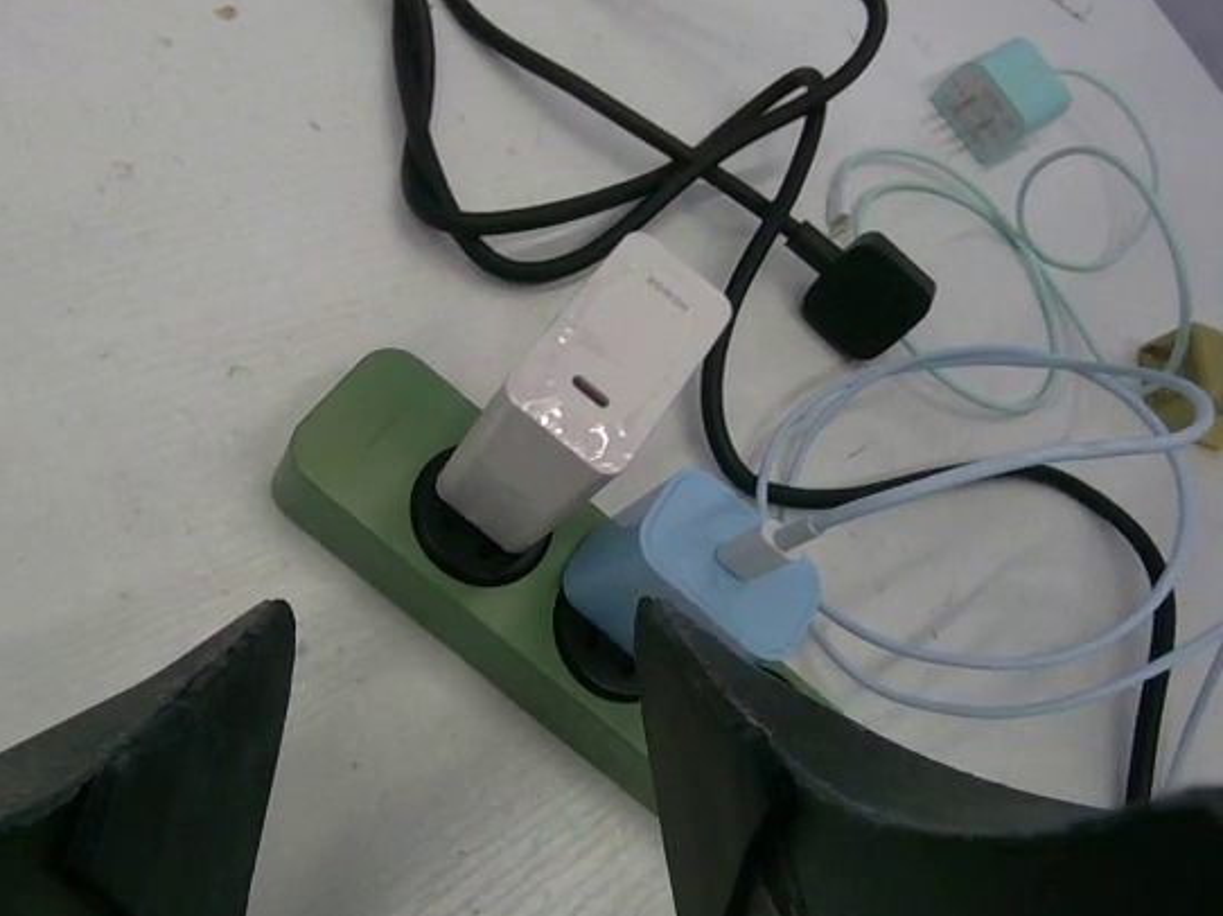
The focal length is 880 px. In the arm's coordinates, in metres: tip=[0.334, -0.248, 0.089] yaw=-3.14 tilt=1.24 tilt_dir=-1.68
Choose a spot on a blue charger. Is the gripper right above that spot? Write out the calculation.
Blue charger: at (693, 578)
Going straight down, the gripper lands at: (377, 682)
Gap right in the image ~ 0.051 m
Gap up in the image ~ 0.014 m
Image right, in the arm's axes = (cos(yaw), sin(yaw)) = (cos(-3.14), sin(-3.14)) = (-1.000, -0.002)
Image up, in the arm's axes = (-sin(yaw), cos(yaw)) = (0.002, -1.000)
Move = gap right * image right + gap up * image up = 0.051 * (-1.000, -0.002) + 0.014 * (0.002, -1.000) = (-0.051, -0.014) m
Target = tip + move = (0.334, -0.248) + (-0.051, -0.014) = (0.283, -0.262) m
Distance to move = sqrt((-0.051)**2 + (-0.014)**2) = 0.053 m
Lined up (within 0.02 m)? 0.053 >= 0.02, so no
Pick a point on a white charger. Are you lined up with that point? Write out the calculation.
White charger: at (581, 391)
Going straight down, the gripper lands at: (377, 682)
Gap right in the image ~ 0.020 m
Gap up in the image ~ 0.044 m
Image right, in the arm's axes = (cos(yaw), sin(yaw)) = (cos(-3.14), sin(-3.14)) = (-1.000, -0.002)
Image up, in the arm's axes = (-sin(yaw), cos(yaw)) = (0.002, -1.000)
Move = gap right * image right + gap up * image up = 0.020 * (-1.000, -0.002) + 0.044 * (0.002, -1.000) = (-0.020, -0.044) m
Target = tip + move = (0.334, -0.248) + (-0.020, -0.044) = (0.314, -0.292) m
Distance to move = sqrt((-0.020)**2 + (-0.044)**2) = 0.048 m
Lined up (within 0.02 m)? 0.048 >= 0.02, so no
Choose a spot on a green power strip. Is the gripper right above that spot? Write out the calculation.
Green power strip: at (373, 438)
Going straight down, the gripper lands at: (377, 682)
Gap right in the image ~ -0.010 m
Gap up in the image ~ 0.054 m
Image right, in the arm's axes = (cos(yaw), sin(yaw)) = (cos(-3.14), sin(-3.14)) = (-1.000, -0.002)
Image up, in the arm's axes = (-sin(yaw), cos(yaw)) = (0.002, -1.000)
Move = gap right * image right + gap up * image up = -0.010 * (-1.000, -0.002) + 0.054 * (0.002, -1.000) = (0.010, -0.054) m
Target = tip + move = (0.334, -0.248) + (0.010, -0.054) = (0.344, -0.302) m
Distance to move = sqrt(0.010**2 + (-0.054)**2) = 0.055 m
Lined up (within 0.02 m)? 0.055 >= 0.02, so no
